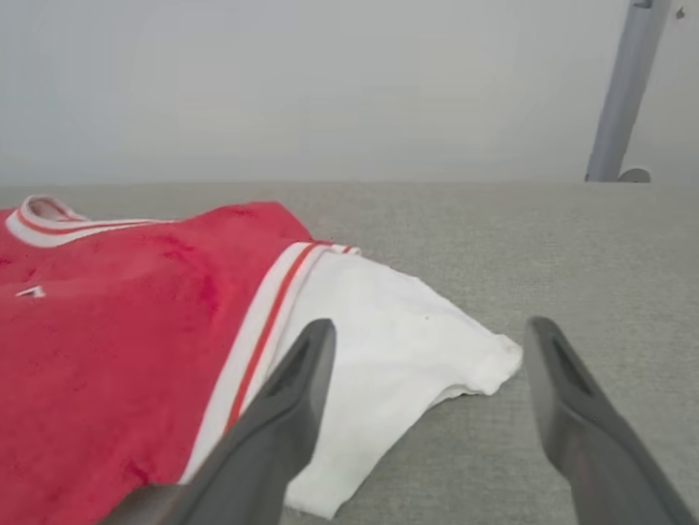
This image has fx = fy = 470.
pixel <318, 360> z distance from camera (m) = 0.097
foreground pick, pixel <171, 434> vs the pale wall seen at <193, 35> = pixel <171, 434>
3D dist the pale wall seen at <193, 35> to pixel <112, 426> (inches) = 14.3
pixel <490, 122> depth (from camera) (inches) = 17.9
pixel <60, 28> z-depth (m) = 0.429
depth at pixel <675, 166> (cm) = 51.5
